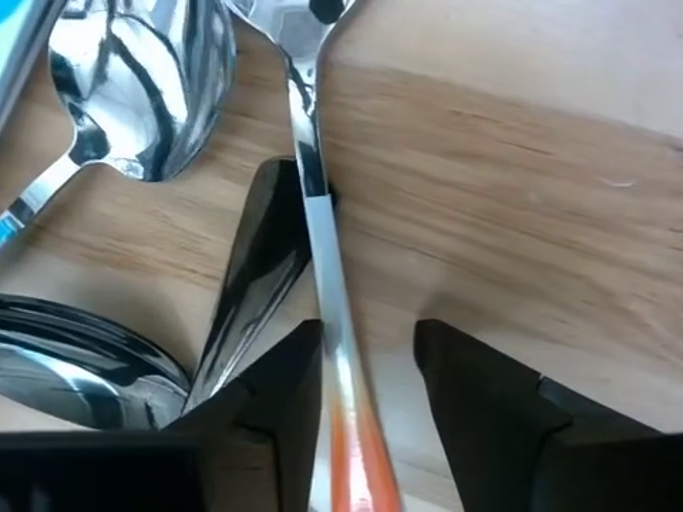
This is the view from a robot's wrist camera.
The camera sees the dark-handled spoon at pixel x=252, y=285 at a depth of 10.7 centimeters.
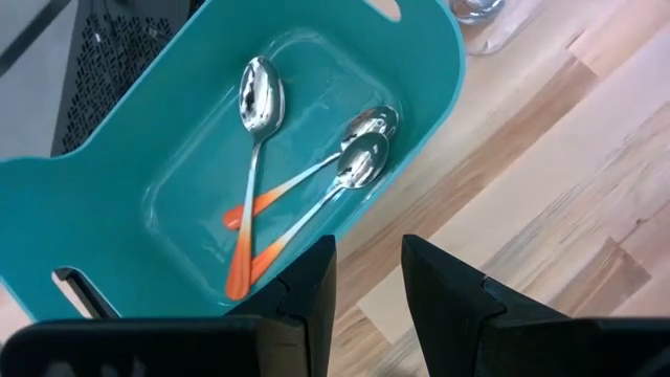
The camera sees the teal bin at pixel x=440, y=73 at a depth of 19.4 centimeters.
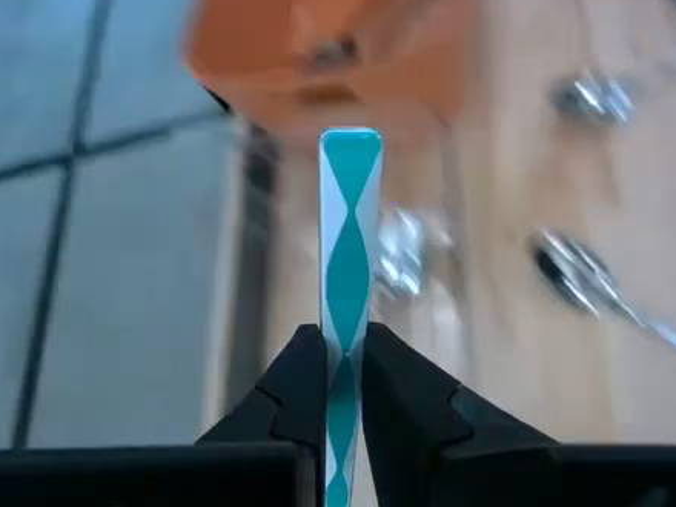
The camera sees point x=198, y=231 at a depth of 148.7 centimeters.
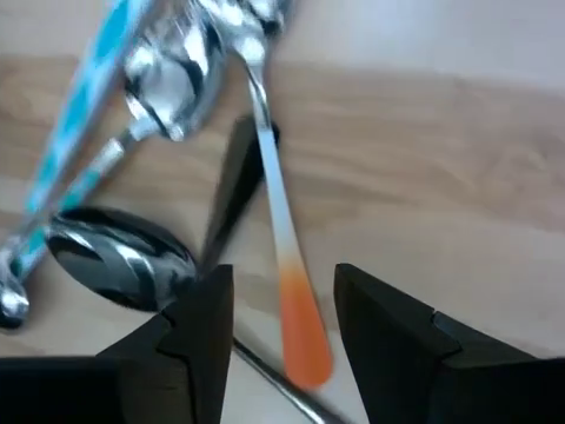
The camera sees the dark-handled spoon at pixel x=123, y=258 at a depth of 15.1 centimeters.
